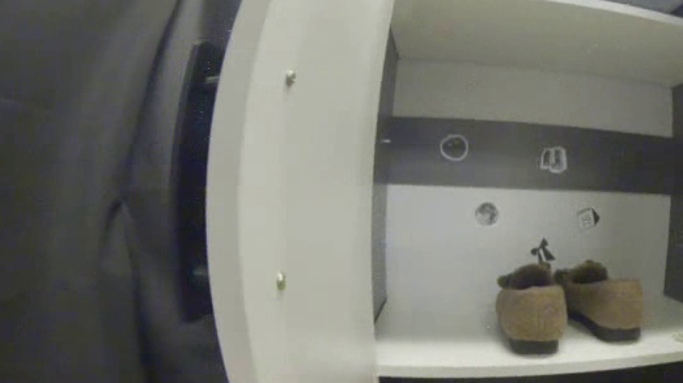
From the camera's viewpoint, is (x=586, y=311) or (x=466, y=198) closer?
(x=586, y=311)

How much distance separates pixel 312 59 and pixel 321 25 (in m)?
0.025

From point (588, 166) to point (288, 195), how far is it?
58.1cm

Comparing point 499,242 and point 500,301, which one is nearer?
point 500,301

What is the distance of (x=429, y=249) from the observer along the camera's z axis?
64.4 centimetres

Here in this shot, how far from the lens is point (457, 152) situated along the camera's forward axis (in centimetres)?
64.3

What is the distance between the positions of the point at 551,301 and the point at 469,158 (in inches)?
12.45

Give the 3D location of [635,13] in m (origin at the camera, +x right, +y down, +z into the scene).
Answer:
(0.309, -0.250, 0.355)

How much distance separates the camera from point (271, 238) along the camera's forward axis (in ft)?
0.592

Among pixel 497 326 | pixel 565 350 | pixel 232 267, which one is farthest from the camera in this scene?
pixel 497 326

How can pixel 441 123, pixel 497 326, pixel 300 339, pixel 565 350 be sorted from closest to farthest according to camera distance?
pixel 300 339
pixel 565 350
pixel 497 326
pixel 441 123

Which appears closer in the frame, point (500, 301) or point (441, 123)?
point (500, 301)

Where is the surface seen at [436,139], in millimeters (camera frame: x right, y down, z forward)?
(148, -95, 651)

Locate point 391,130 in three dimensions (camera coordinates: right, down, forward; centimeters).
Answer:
(7.7, -11.2, 66.7)

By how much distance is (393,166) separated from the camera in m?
0.664

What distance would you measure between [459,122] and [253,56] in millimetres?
544

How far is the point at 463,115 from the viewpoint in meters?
0.644

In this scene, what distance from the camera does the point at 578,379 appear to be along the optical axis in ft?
1.700

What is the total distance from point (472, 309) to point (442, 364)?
0.769 feet

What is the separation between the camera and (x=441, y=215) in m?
0.643

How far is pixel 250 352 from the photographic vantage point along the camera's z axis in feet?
0.495

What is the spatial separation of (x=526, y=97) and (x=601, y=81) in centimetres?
14.5

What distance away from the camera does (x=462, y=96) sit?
2.122 feet
